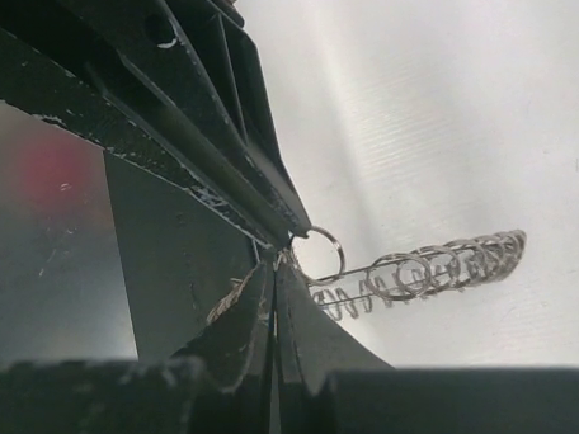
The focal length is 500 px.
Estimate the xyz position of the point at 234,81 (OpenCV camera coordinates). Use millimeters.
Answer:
(-18, -45, 163)

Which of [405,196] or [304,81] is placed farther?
[304,81]

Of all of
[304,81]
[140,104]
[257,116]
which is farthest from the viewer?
[304,81]

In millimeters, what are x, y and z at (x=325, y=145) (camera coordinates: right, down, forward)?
(31, -61, 425)

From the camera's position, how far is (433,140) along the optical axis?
398mm

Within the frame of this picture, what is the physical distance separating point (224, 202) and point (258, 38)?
0.342 metres

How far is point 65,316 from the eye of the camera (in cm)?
47.7

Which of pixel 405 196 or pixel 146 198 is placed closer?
pixel 405 196

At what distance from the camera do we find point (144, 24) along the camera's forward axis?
0.125 m

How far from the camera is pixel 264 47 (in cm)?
45.7

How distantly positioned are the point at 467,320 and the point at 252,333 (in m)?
0.319

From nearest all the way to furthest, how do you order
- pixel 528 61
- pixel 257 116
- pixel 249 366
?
pixel 249 366 → pixel 257 116 → pixel 528 61

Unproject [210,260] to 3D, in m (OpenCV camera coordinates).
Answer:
(-0.071, 0.039, 0.439)

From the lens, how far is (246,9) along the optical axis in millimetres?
468

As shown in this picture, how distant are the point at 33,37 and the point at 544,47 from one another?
0.378 m

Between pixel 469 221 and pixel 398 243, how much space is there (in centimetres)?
5.6

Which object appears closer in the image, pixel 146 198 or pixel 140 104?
pixel 140 104

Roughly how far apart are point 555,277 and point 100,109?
33.8cm

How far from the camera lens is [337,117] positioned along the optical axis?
425mm

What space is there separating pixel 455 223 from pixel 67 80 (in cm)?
31.8

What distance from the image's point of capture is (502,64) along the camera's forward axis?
39.0cm

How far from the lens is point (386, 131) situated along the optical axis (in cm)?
41.1

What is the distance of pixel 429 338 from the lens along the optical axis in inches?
14.91
